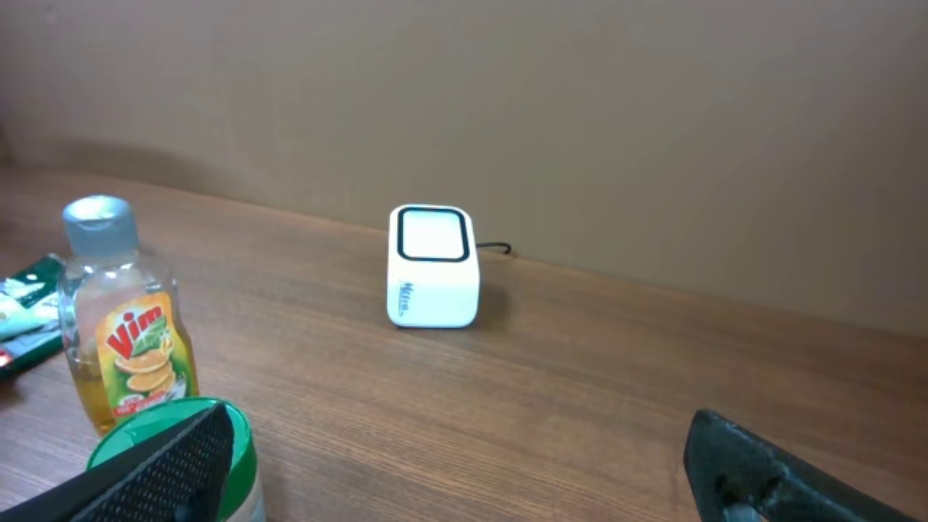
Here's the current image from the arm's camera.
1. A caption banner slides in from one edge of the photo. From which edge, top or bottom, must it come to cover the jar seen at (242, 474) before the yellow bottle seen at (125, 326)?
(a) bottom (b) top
(a)
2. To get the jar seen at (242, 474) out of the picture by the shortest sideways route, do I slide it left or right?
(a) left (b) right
(a)
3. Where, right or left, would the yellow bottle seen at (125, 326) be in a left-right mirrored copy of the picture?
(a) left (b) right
(b)
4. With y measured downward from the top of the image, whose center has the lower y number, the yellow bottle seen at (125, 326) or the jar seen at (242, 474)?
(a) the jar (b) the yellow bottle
(b)
